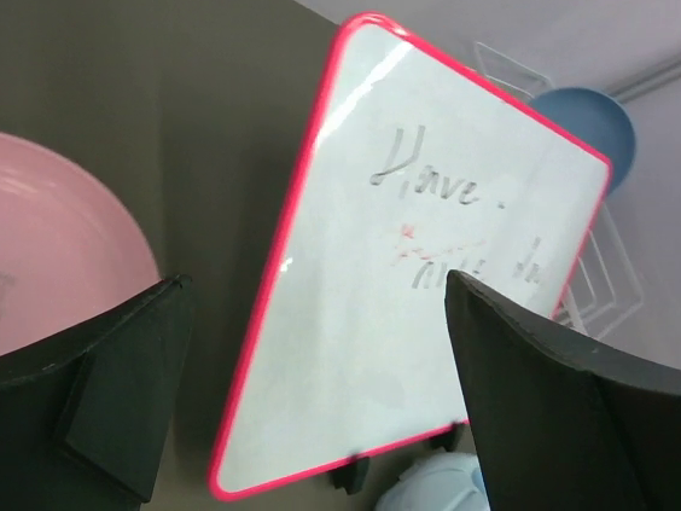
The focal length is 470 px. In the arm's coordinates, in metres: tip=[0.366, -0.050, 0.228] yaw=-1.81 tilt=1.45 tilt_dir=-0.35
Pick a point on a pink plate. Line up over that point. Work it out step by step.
Pink plate: at (18, 233)
Spot straight below the gripper: (99, 383)
Error right in the picture ≈ -0.070 m
Error up in the picture ≈ 0.070 m
Picture right, in the arm's axes = (cos(yaw), sin(yaw)) = (cos(-1.81), sin(-1.81)) = (-0.237, -0.972)
Picture up, in the arm's axes = (-sin(yaw), cos(yaw)) = (0.972, -0.237)
Move = error right × picture right + error up × picture up = -0.070 × (-0.237, -0.972) + 0.070 × (0.972, -0.237) = (0.085, 0.051) m
New position = tip + move = (0.366, -0.050) + (0.085, 0.051) = (0.451, 0.001) m
Distance to move = √(0.085² + 0.051²) = 0.099 m
Lined up already (within 0.02 m)? 0.099 ≥ 0.02, so no
